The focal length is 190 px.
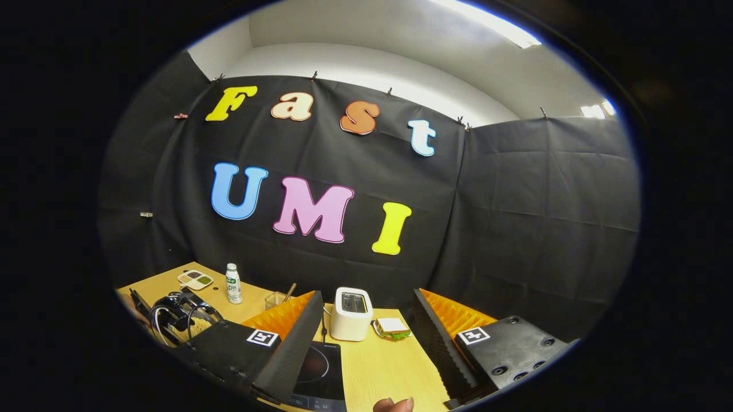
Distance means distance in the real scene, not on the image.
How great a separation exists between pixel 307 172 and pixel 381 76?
1248 millimetres

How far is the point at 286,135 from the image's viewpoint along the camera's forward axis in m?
0.90

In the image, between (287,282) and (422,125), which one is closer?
(287,282)

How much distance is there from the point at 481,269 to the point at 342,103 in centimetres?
140.4

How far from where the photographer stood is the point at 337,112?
98.0 cm

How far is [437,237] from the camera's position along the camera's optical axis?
108.7 cm

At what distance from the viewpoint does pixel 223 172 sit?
0.77 m

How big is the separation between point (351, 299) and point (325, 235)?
17.03 inches

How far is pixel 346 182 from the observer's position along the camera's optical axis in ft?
3.17

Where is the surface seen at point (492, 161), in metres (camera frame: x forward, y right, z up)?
(0.976, 0.829, 0.366)

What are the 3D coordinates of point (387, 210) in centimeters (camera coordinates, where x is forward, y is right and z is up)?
(101.0, 11.5, -0.3)

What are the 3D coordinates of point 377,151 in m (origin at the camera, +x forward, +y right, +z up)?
(1.014, 0.061, 0.387)

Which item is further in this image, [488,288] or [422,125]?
[422,125]

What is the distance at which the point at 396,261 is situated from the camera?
101.5 centimetres

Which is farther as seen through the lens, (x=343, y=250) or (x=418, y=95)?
(x=418, y=95)

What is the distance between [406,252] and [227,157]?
3.977 feet

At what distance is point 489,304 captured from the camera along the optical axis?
2.259 feet

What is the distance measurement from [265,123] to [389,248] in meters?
1.11

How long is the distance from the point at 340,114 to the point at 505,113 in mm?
2574

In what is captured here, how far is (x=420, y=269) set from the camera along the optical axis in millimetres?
1055

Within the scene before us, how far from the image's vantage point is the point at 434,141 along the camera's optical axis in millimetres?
1114
